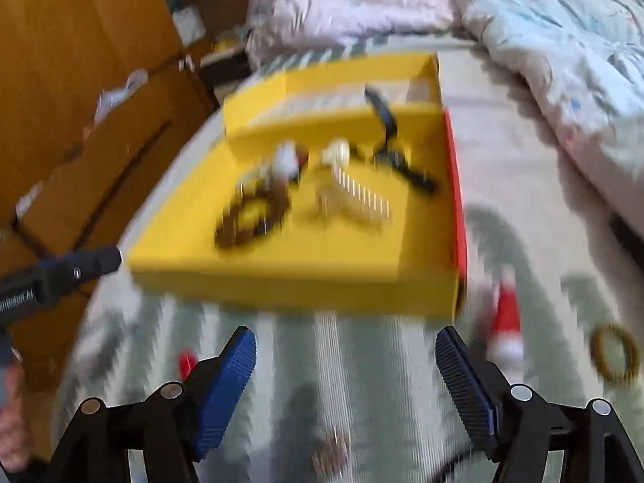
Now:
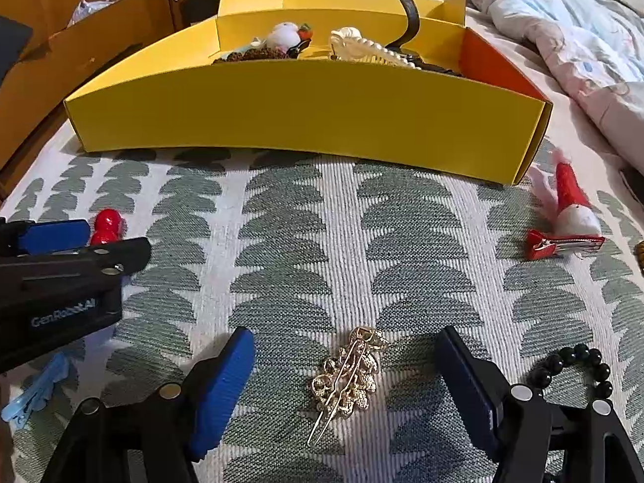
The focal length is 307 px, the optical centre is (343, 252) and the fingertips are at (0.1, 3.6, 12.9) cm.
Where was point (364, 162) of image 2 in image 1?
[344, 315]
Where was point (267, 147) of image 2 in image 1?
[279, 310]
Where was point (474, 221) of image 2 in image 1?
[417, 360]
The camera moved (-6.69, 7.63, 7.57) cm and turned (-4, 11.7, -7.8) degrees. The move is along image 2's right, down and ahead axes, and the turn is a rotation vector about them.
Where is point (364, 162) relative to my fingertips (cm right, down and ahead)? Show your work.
Same point in image 1: (344, 315)
Lens distortion: small
Corrected for the turn = (344, 315) rotated by (4, -11.7, 7.8) degrees = (274, 289)
Shift in y = 289 - 162 = 127 px
Pixels from centre = 289 - 252 = 37 px
Depth = (focal length · move down - pixels from centre · move ahead) / shift = (307 · 7.63 - 37 · 7.57) / 127 = (2342.41 - 280.09) / 127 = 2062.32 / 127 = 16.2 cm
Right of the camera ≈ 1.1 cm
Down from the camera ≈ -4.9 cm
From the fingertips = (right, down, depth) - fingertips = (1.1, -4.9, 16.2) - (0.1, 3.6, 12.9) = (1.0, -8.5, 3.3) cm
Is that point where the fingertips would close? no
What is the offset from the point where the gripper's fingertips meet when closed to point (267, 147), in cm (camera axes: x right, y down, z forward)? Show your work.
Same point in image 1: (279, 310)
Lens distortion: small
Corrected for the turn = (279, 310) rotated by (4, -11.7, 7.8) degrees = (204, 277)
Shift in y = 277 - 147 = 130 px
Pixels from centre = 277 - 252 = 25 px
Depth = (focal length · move down - pixels from centre · move ahead) / shift = (307 · 7.63 - 25 · 7.57) / 130 = (2342.41 - 189.25) / 130 = 2153.16 / 130 = 16.6 cm
Right of the camera ≈ -4.4 cm
Down from the camera ≈ -6.1 cm
From the fingertips = (right, down, depth) - fingertips = (-4.4, -6.1, 16.6) - (0.1, 3.6, 12.9) = (-4.5, -9.7, 3.7) cm
Is that point where the fingertips would close? no
